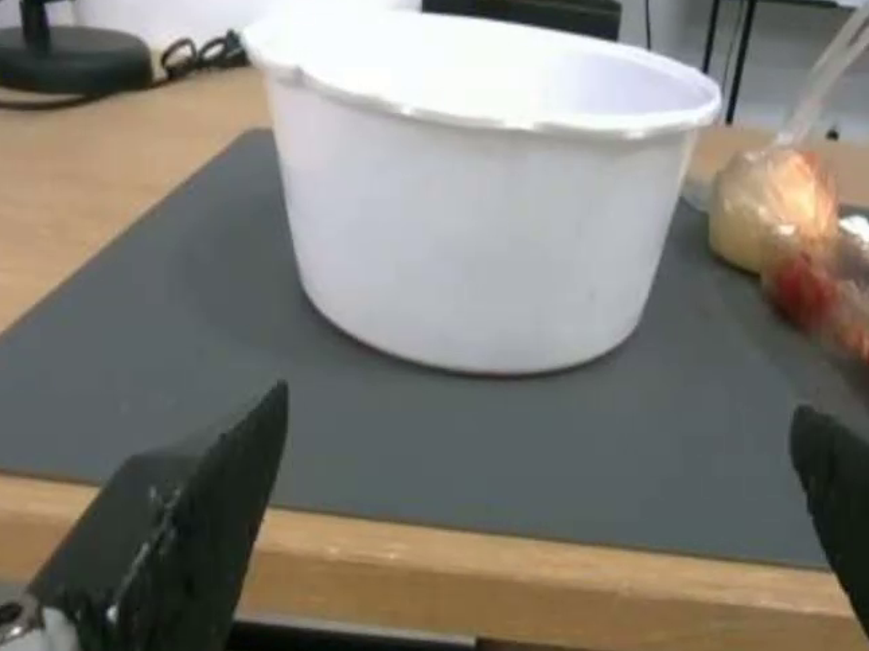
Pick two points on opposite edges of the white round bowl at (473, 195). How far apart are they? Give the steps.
True size: about 17.9 cm
Endpoints: (280, 171), (670, 220)
Size in the image = sqrt((670 - 280)^2 + (220 - 171)^2) = 393 px
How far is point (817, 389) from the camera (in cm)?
32.2
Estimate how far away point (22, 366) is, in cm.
27.4
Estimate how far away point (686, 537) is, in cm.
24.0
